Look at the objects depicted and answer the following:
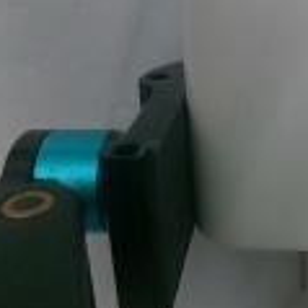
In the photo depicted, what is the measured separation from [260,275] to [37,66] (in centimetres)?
5.9

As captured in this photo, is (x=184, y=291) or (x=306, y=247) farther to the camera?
(x=184, y=291)

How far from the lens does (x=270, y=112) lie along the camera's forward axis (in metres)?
0.07

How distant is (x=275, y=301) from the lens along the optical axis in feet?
0.39

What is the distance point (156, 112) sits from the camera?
0.08 metres

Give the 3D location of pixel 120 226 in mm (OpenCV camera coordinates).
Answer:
(-4, 9, 72)

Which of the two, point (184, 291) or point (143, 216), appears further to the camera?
point (184, 291)

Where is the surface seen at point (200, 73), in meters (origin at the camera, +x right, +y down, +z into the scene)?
(0.006, -0.011, 0.074)

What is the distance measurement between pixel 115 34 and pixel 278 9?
0.04m

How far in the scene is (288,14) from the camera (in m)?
0.07

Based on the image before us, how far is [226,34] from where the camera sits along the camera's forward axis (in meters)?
0.07

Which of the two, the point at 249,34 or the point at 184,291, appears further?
the point at 184,291

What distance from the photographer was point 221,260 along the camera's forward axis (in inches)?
4.58

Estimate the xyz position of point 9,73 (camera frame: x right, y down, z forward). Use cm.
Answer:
(-2.6, -1.5, 11.1)

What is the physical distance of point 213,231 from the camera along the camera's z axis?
0.08m

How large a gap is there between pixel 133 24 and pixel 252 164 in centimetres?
3.8

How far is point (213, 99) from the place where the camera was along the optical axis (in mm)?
75

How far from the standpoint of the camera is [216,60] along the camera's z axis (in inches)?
2.85

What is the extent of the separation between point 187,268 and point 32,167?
49 millimetres

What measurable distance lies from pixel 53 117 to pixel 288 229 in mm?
53
